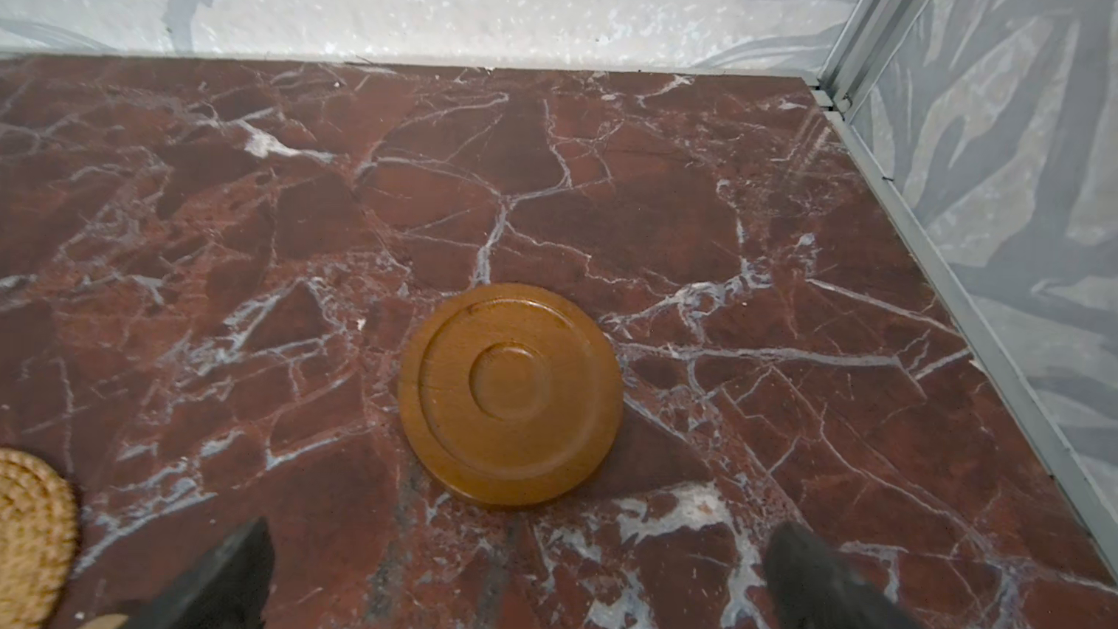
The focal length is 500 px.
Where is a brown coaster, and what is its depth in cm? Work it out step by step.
Location: (508, 393)
Edges: (399, 394), (621, 394)
Size in pixels = 621 − 399 = 222 px
Actual size ≈ 10.7 cm
Depth = focal length × actual size ÷ size in pixels = 500 × 10.7 ÷ 222 = 24.1 cm
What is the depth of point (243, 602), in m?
0.084
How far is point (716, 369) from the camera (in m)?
0.266
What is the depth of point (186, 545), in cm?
20.7
